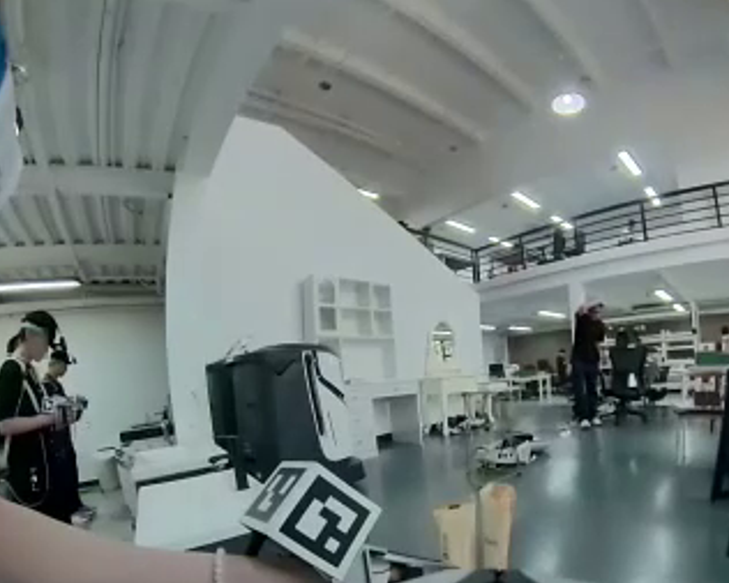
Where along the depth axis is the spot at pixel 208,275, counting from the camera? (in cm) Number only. 327
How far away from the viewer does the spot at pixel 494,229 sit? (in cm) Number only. 1007
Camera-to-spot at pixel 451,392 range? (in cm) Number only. 426
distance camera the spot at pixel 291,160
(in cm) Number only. 416
